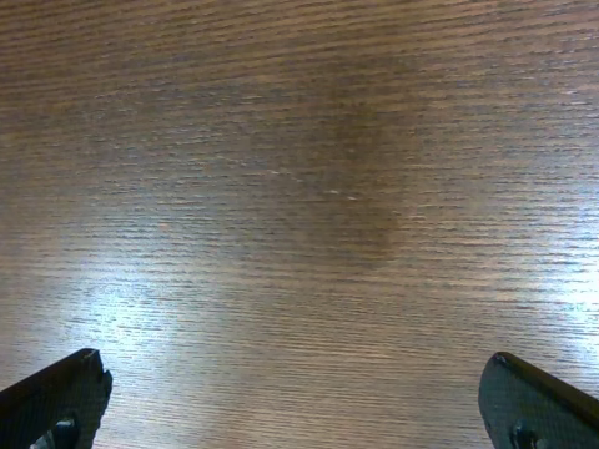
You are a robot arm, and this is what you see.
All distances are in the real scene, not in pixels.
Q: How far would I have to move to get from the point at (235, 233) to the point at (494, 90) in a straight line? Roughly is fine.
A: 4 in
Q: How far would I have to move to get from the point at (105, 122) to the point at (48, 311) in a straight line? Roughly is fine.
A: 4 in
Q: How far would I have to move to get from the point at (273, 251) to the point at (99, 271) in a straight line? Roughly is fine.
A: 3 in
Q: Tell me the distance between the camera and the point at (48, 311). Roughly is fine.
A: 7 in
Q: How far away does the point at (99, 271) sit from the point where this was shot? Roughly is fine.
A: 7 in
